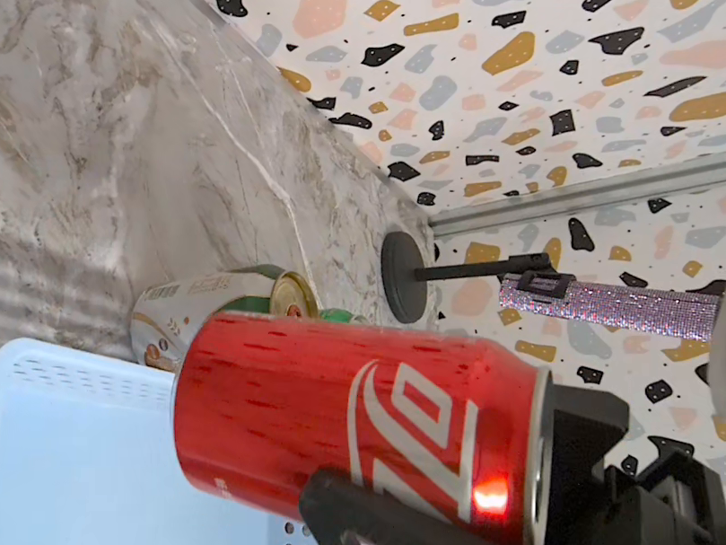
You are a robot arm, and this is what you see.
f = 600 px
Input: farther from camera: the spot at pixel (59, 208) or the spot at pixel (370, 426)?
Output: the spot at pixel (59, 208)
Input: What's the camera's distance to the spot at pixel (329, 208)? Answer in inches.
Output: 27.2 in
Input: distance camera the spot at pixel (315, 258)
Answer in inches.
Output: 25.3 in
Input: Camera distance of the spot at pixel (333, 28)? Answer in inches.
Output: 23.5 in
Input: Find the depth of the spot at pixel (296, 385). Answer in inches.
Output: 7.6 in
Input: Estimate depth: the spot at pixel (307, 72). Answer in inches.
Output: 25.7 in
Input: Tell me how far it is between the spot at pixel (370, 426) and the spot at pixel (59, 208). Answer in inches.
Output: 10.1 in
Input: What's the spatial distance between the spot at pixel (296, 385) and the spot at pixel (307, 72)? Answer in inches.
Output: 20.3 in
